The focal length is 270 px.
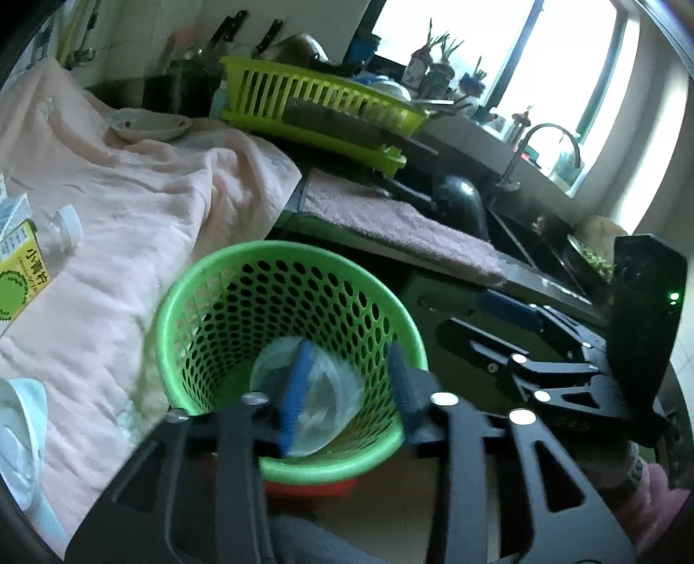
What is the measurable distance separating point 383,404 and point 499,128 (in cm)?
94.5

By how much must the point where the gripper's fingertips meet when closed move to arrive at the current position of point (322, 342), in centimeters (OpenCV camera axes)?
(-4.2, 6.2, 27.7)

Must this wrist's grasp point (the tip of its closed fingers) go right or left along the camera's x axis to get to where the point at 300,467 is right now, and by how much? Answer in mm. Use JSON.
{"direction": "left", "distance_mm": 35}

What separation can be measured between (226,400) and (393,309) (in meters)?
0.290

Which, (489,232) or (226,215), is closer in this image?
(226,215)

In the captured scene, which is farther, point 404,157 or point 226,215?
point 404,157

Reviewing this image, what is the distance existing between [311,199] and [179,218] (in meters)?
0.186

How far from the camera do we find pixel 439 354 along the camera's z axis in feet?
1.732

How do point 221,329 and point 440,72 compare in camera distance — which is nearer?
point 221,329

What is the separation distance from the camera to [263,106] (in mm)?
410

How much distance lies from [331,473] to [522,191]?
3.500 feet

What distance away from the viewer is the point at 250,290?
335mm

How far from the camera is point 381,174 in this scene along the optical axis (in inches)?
17.07

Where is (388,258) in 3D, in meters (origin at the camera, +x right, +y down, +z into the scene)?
(0.059, -0.032, 0.395)

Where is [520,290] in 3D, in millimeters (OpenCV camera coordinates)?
(341, 22, 454)

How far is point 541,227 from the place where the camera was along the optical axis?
896mm

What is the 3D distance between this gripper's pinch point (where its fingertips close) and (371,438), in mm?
154

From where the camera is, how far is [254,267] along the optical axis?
317 millimetres

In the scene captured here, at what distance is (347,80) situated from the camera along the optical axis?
379mm

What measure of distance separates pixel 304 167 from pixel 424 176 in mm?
347

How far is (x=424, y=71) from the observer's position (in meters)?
0.633

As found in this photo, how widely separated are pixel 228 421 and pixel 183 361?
0.694 ft

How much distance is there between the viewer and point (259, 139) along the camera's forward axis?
0.398m

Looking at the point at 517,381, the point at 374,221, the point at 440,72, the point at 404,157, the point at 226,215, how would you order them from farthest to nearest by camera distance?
the point at 440,72 > the point at 404,157 > the point at 374,221 > the point at 226,215 > the point at 517,381

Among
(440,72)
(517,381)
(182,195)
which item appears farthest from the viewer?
(440,72)

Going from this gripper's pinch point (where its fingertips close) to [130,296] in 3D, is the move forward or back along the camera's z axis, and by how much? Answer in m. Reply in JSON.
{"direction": "forward", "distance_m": 0.031}

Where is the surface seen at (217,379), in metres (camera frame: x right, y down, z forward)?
(-0.202, 0.153, 0.357)
